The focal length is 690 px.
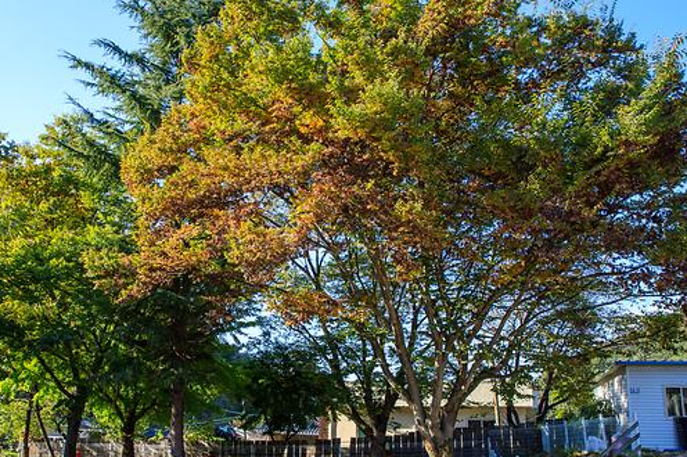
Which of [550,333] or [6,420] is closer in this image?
[550,333]

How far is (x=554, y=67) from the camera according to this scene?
14.0 metres

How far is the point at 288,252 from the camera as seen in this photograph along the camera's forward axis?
13.1m

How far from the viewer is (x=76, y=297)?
1957 cm

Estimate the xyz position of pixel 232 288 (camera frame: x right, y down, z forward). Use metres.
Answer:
(-2.75, 1.48, 16.81)

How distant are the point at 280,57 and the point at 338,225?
3.33 meters

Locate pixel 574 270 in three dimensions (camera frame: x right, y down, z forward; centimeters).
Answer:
(450, 84, 1382)

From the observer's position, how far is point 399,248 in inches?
513

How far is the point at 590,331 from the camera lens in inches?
784

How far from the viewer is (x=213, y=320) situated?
17.1m

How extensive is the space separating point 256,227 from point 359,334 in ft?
17.2

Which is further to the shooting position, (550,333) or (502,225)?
(550,333)

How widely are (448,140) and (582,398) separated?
1963 cm

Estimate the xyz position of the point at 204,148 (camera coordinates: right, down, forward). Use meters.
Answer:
(-2.91, -1.66, 14.33)

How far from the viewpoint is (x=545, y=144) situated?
11.9m

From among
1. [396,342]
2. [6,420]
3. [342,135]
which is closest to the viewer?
[342,135]

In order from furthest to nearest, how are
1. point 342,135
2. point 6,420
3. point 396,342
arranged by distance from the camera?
point 6,420 > point 396,342 > point 342,135

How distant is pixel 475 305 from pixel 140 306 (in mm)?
9105

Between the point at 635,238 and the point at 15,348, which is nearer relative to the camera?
the point at 635,238

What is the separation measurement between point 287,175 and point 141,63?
11382 millimetres

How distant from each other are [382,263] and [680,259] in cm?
552

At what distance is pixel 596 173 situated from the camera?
1205cm

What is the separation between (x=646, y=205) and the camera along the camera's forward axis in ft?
42.0
